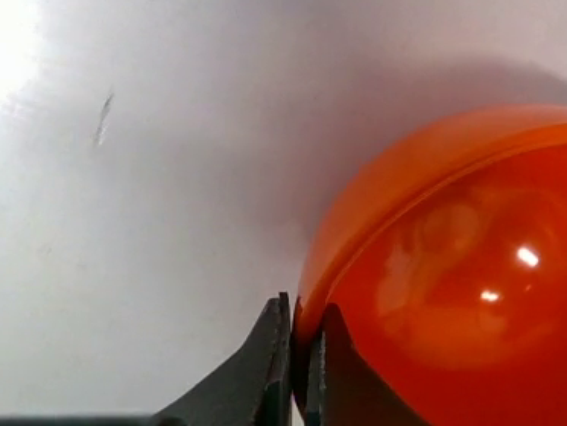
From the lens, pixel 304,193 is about 7 inches away.
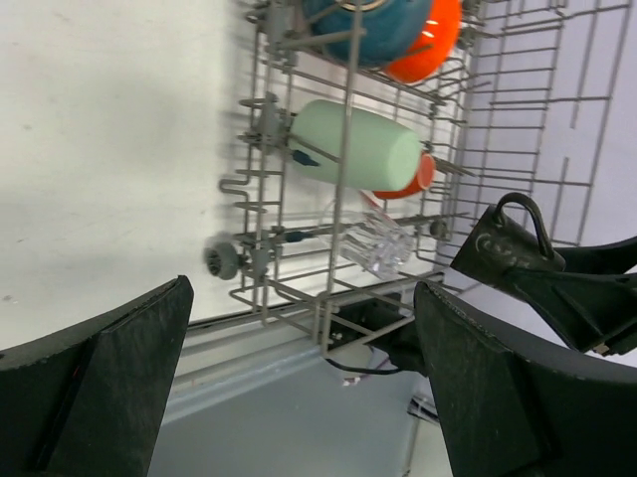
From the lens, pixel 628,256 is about 13 inches away.
